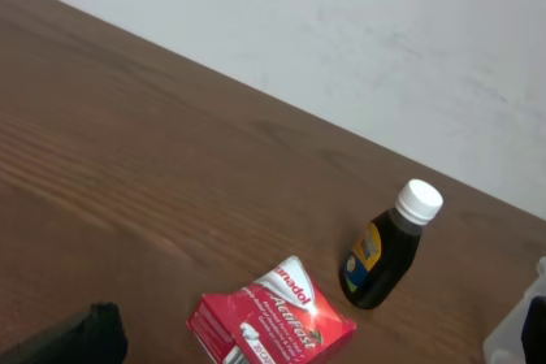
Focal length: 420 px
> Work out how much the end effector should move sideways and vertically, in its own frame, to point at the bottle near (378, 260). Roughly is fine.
Right 5 cm and down 13 cm.
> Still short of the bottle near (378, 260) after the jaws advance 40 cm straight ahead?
Nope.
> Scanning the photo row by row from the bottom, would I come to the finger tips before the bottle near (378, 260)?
Yep.
